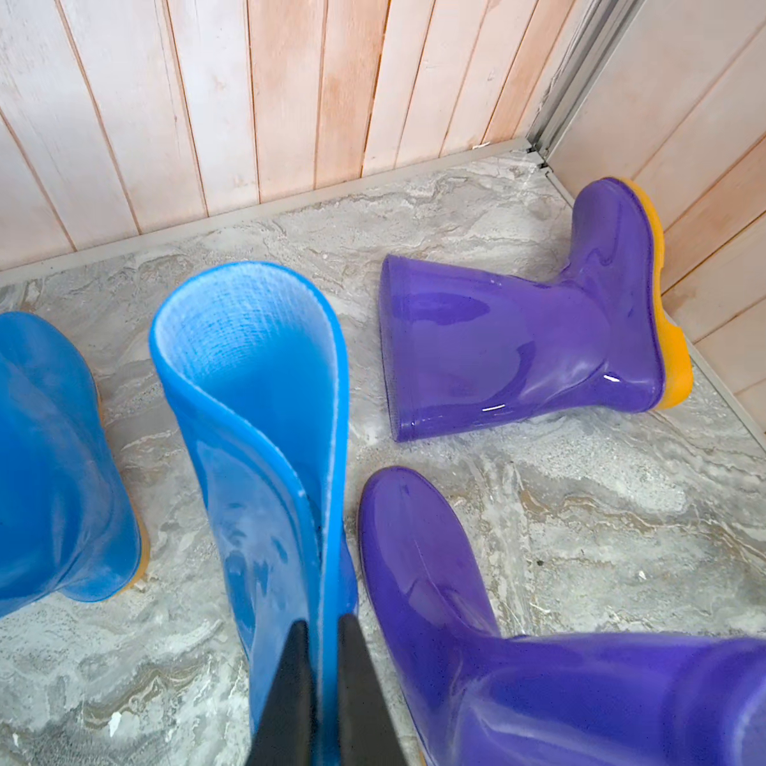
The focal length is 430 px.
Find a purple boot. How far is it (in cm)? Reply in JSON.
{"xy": [499, 349], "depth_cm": 38.6}
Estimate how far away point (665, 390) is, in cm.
38.8
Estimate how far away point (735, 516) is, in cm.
40.3
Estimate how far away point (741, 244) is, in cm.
46.1
